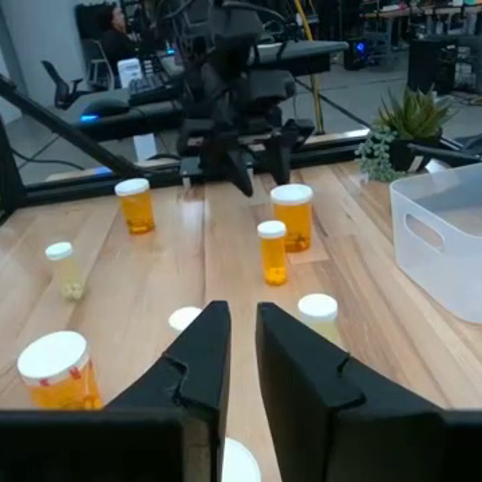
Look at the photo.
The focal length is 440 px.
Q: Along the tool's pointing axis, how far past the tip is the white cap at (291,194) in centimeters?
A: 35.9 cm.
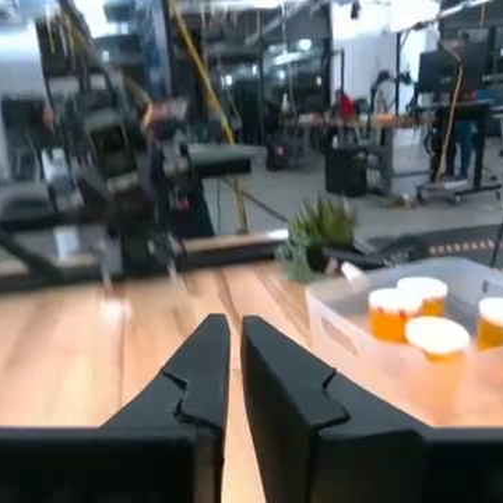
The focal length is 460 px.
Q: Along the tool's pointing axis, how far past the tip is the round white cap at (426,287) in centimeters?
A: 31.8 cm.
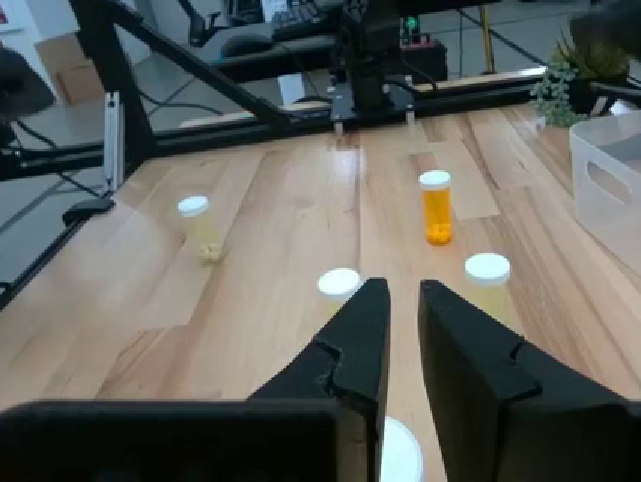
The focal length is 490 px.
Q: Along the tool's pointing axis, how far past the tip is the bottle at (193,205) in centimeters?
A: 31.1 cm.
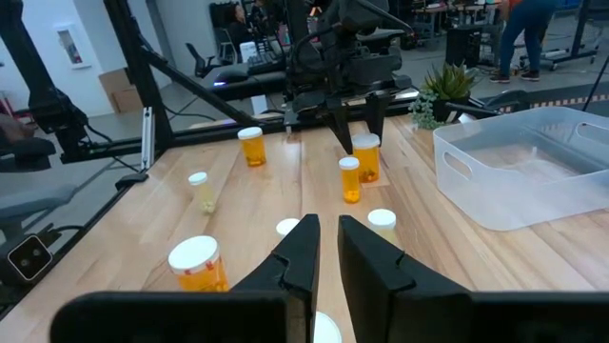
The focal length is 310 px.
Q: Along the tool's pointing axis, how far past the tip is the white cap at (195,252) in centimeters?
A: 14.2 cm.
